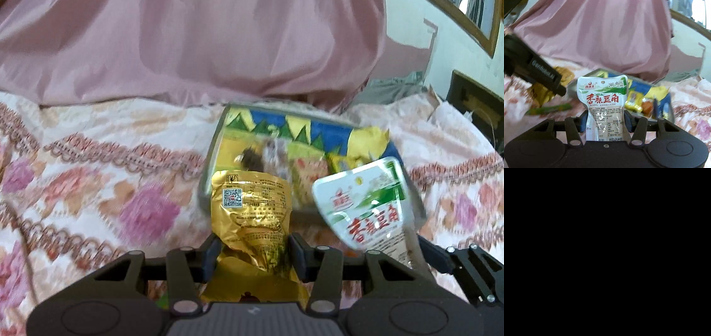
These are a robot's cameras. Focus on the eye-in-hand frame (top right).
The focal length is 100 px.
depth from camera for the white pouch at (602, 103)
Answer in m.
0.154 m
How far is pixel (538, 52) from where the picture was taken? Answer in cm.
56.2 cm
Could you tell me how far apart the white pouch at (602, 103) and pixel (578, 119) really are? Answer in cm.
6.4 cm
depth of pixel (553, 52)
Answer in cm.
61.6 cm
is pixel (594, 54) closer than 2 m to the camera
yes
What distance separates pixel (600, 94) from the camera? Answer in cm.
16.2 cm
